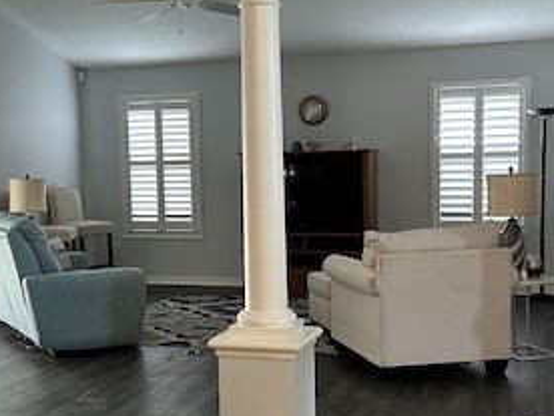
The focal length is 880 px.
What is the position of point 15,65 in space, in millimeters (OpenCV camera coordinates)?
(-2712, -1470, 9092)

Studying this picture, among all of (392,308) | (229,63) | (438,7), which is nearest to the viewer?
(392,308)

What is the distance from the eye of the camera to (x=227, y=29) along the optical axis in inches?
360

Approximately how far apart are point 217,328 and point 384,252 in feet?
8.19

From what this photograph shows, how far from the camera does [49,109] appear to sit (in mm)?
9834

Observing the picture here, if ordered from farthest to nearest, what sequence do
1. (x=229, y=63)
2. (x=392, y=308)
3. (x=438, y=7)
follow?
(x=229, y=63) → (x=438, y=7) → (x=392, y=308)

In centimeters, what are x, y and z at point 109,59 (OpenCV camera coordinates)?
(-194, -171, 1018)

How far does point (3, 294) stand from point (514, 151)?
5.32 meters

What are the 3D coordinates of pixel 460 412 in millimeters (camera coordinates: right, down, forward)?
(1023, 1146, 4944)

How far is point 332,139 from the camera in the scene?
9947 millimetres

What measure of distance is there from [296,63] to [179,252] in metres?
2.56

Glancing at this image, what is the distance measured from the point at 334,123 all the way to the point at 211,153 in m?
1.46

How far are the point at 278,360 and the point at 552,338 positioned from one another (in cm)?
381

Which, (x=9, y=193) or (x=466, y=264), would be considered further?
(x=9, y=193)

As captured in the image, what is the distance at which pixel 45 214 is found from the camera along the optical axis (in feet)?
31.3

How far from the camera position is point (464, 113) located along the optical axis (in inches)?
373

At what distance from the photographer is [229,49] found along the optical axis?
9726 mm

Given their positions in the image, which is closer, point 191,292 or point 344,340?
point 344,340

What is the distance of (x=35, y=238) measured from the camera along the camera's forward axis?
6.68 metres

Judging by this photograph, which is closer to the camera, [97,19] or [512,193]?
[512,193]

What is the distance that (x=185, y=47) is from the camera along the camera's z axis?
974 cm

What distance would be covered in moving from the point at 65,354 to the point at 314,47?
15.1 feet

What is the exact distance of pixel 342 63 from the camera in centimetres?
987
